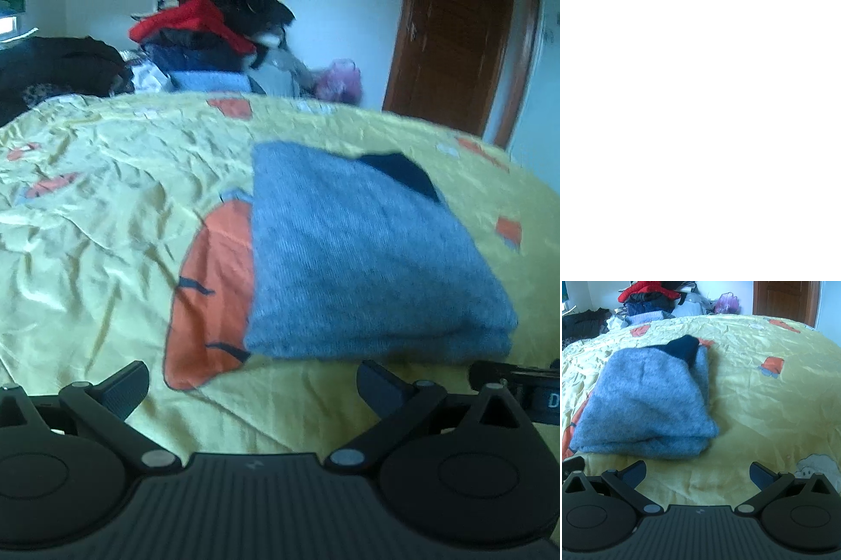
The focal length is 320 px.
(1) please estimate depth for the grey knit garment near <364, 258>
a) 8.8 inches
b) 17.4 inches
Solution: a) 8.8 inches
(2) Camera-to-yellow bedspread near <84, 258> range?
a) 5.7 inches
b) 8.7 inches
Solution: b) 8.7 inches
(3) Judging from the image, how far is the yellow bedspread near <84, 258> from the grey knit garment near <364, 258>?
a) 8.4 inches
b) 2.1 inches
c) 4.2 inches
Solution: a) 8.4 inches
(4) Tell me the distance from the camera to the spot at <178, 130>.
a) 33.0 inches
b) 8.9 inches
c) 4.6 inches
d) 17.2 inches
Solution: d) 17.2 inches
